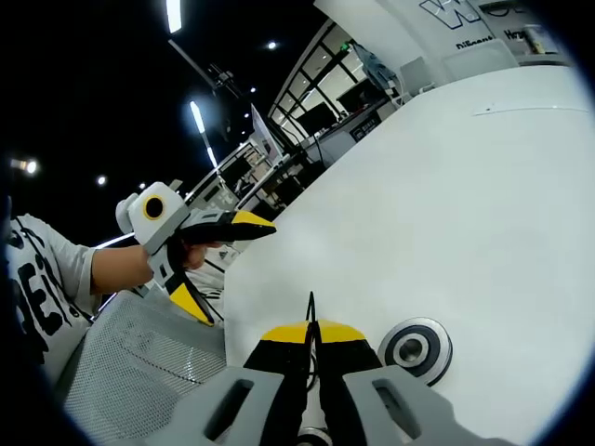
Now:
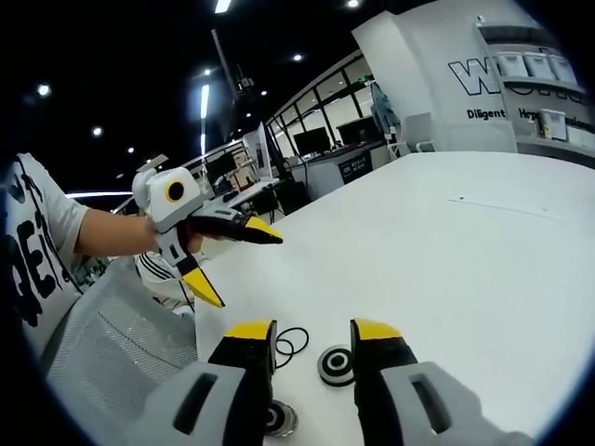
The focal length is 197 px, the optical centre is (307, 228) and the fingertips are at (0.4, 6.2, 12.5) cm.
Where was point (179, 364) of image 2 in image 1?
[204, 378]
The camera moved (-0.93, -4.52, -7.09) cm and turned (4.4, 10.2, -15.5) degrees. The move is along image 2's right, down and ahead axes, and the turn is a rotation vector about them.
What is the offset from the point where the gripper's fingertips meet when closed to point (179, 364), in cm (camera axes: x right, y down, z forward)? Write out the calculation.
In image 1: (204, 378)
Lens distortion: large, but it mostly cancels out here
Without the rotation = (204, 378) rotated by (-4.4, -10.2, 15.5) degrees = (96, 382)
Parallax in x = 96 - 179 = -83 px
Pixels from centre = 96 - 307 = -211 px
Depth = (focal length * move right - pixels from centre * move ahead) / parallax = (197 * (-0.93) - (-211) * (-7.09)) / (-83) = (-183.21 - 1495.99) / (-83) = -1679.2 / (-83) = 20.2 cm
Right of the camera ~ -19.8 cm
Down from the camera ~ 21.3 cm
From the fingertips = (right, down, depth) - fingertips = (-19.8, 21.3, 20.2) - (0.4, 6.2, 12.5) = (-20.2, 15.1, 7.7) cm
Between the fingers? no
